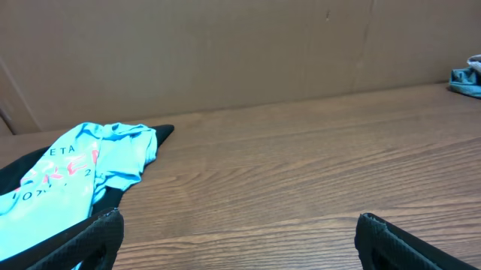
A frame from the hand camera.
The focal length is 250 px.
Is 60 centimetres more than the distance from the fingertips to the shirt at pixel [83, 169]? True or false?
True
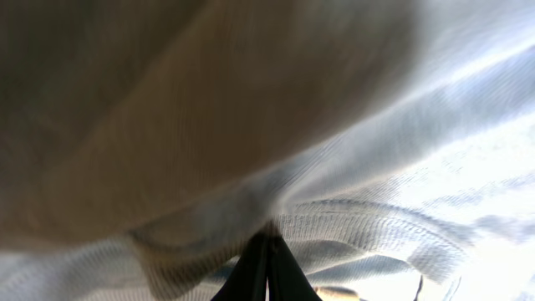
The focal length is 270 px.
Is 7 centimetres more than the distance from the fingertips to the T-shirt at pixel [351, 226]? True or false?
True
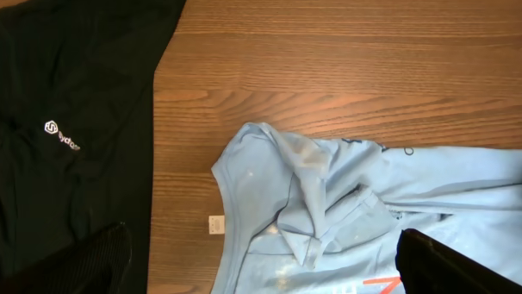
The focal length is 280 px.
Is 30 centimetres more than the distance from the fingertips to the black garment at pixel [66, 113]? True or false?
False
